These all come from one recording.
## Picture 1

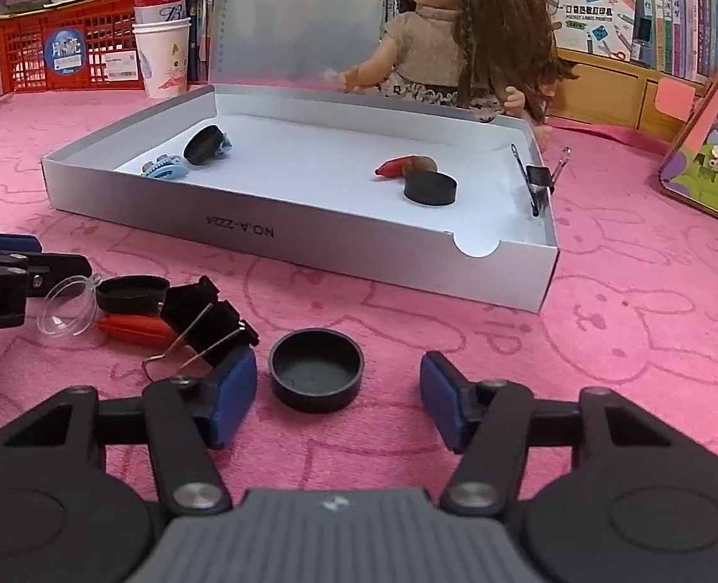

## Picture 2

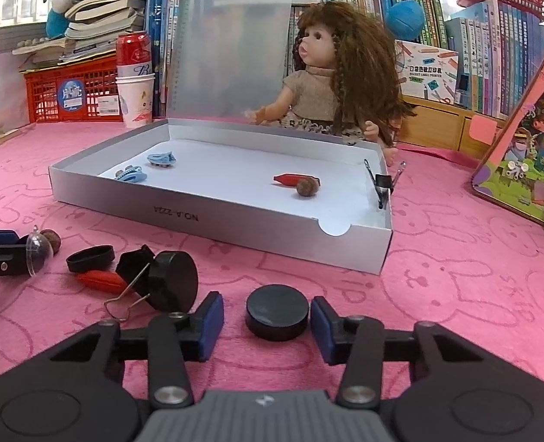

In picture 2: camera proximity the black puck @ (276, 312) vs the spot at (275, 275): The black puck @ (276, 312).
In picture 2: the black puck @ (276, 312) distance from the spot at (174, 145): 334 mm.
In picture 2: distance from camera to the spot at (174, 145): 425 mm.
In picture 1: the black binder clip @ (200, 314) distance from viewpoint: 159 mm.
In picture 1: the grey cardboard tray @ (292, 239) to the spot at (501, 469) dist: 173 mm.
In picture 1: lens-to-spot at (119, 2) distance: 505 mm.
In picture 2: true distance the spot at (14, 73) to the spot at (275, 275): 873 mm.
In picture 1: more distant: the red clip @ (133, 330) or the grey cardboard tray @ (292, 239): The grey cardboard tray.
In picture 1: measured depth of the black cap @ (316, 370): 167 mm.
